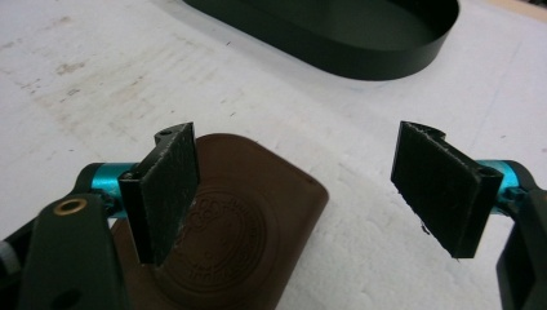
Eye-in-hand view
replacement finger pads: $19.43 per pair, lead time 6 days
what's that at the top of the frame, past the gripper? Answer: a dark tray with rounded ends
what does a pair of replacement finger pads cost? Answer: A pair of replacement finger pads costs $19.43.
what is distance of point (207, 177) to the camera Answer: ~148 mm
Determine whether the brown leather pouch at (245, 226) or point (463, 252) is closer to the camera. Answer: point (463, 252)
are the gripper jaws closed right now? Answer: no, they're open
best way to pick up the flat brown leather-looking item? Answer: pinch it gently by an edge
